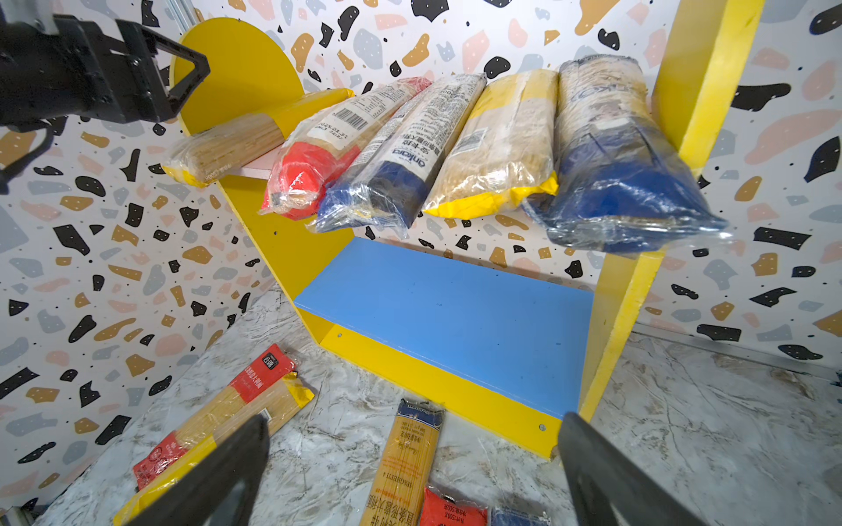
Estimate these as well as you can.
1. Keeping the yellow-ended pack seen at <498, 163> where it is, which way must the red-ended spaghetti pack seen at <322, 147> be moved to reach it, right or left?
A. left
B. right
B
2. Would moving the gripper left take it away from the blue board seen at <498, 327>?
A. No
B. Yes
B
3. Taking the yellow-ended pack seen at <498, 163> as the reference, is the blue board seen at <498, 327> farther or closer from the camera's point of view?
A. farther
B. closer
A
